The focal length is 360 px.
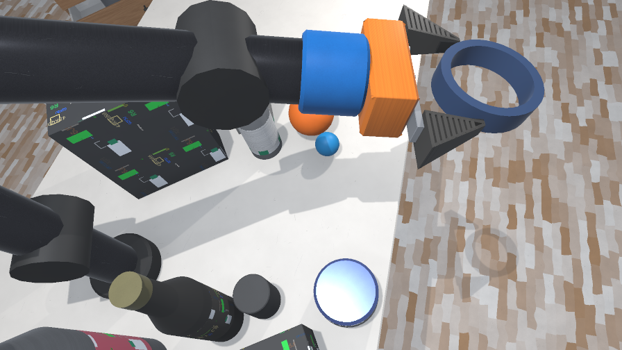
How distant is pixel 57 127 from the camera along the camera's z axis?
0.452 metres

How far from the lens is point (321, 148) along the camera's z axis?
58.0cm

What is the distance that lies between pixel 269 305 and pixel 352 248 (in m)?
0.144

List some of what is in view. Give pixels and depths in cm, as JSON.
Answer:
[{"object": "cylinder", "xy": [256, 296], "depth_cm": 45.4}, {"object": "can", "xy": [346, 292], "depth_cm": 46.9}, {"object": "bottle", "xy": [178, 306], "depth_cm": 35.8}]

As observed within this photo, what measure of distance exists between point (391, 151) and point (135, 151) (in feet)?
1.287

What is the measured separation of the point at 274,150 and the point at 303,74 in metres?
0.324

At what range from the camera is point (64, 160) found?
2.258ft

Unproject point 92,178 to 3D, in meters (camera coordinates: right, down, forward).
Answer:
(-0.396, 0.006, 0.659)

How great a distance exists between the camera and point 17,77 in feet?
0.761

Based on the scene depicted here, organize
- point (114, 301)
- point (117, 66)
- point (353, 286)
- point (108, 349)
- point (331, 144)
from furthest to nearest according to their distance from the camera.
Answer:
point (331, 144)
point (353, 286)
point (108, 349)
point (114, 301)
point (117, 66)

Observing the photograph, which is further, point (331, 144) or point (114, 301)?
point (331, 144)

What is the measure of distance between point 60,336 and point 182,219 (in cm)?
26.6

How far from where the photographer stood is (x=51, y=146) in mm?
1871

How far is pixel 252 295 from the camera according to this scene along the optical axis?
1.496 feet

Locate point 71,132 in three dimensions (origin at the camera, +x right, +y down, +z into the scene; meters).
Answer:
(-0.302, -0.053, 0.459)

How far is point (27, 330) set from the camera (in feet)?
1.791

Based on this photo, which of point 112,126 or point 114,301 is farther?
point 112,126

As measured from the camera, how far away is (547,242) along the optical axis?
1301 mm
